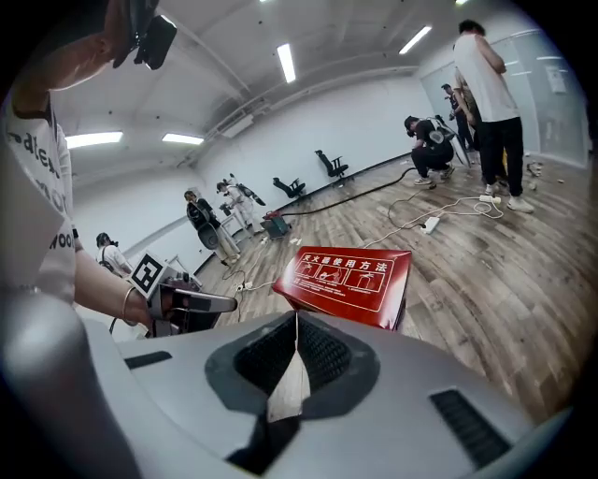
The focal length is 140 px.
Seen from the camera, the point at (350, 311) lies at a depth of 0.25 m.
Ranking the point at (324, 177) and the point at (369, 324) by depth, the farther comes out as the point at (324, 177).
The depth at the point at (291, 200) is 4.44 m.
Relative to the camera, the point at (201, 191) is deeper than the point at (302, 210) by 0.79 m.
The range from the camera to the point at (375, 324) is 0.21 m.
